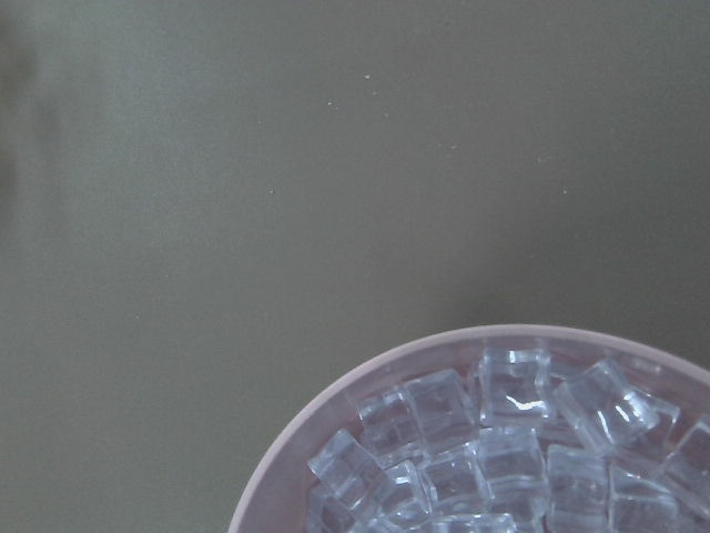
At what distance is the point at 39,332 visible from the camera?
0.32 m

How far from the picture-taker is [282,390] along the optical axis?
0.28 meters

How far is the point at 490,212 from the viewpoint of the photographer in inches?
10.11

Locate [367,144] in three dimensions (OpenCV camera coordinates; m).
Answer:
(0.007, -0.067, 0.279)

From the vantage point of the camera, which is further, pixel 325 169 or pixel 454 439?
pixel 325 169

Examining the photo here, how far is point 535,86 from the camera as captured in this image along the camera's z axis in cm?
25.8

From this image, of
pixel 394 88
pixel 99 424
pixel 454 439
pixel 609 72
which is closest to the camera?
pixel 454 439

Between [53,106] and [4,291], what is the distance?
0.13m

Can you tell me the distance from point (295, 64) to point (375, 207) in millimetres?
98

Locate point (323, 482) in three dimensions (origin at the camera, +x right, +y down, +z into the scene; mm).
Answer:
(-12, 80, 193)

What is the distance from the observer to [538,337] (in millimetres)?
154

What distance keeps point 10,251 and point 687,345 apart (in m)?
0.39

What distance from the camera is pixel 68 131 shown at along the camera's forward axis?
13.23 inches

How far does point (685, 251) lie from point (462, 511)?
15.2 centimetres

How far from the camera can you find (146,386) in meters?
0.30

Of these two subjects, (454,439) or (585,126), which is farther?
(585,126)

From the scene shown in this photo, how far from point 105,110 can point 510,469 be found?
0.31 m

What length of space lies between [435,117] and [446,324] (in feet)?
0.35

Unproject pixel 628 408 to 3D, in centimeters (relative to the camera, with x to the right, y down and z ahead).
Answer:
(8.5, 4.3, 16.0)

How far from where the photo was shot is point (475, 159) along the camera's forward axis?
0.26 m

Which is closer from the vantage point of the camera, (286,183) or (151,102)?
(286,183)

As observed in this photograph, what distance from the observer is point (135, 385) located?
0.30 metres

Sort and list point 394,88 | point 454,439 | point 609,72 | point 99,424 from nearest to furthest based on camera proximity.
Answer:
point 454,439 < point 609,72 < point 394,88 < point 99,424
